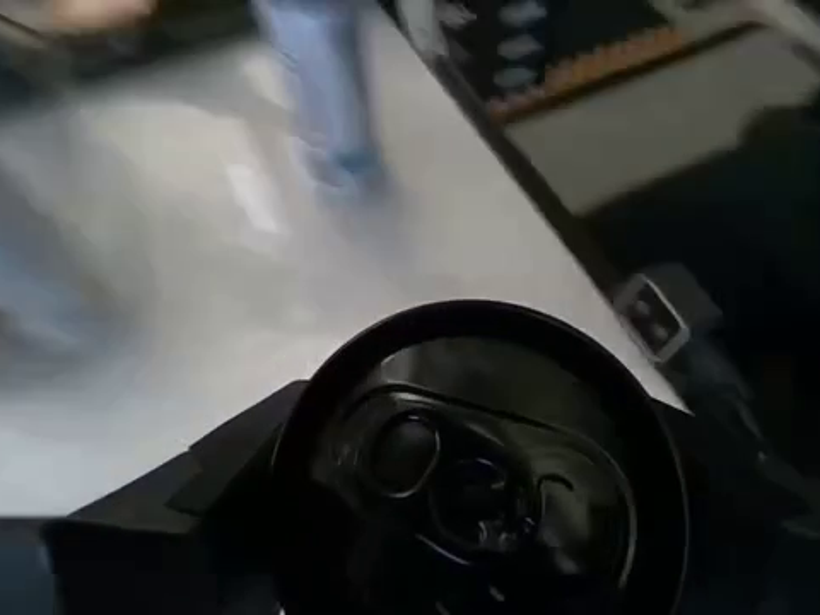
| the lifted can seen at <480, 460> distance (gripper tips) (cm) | 2.9 |
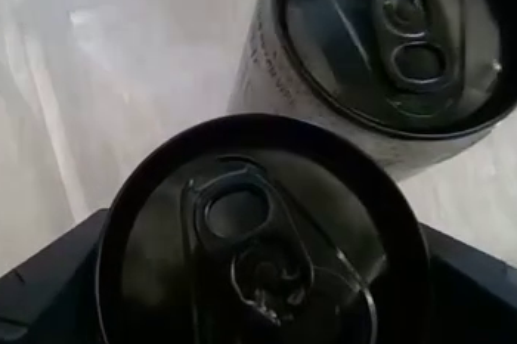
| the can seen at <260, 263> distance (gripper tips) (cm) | 3.1 |
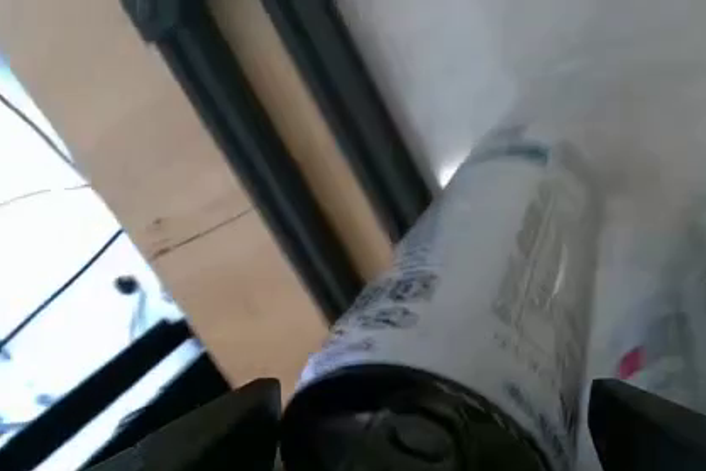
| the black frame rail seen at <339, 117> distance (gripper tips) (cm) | 16.5 |
